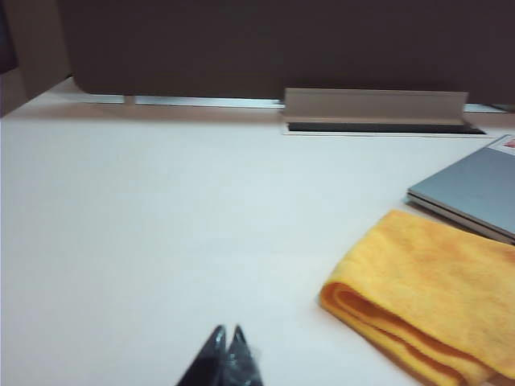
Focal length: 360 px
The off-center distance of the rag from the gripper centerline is 15 centimetres right.
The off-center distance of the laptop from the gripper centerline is 26 centimetres right.
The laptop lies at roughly 45 centimetres from the camera.
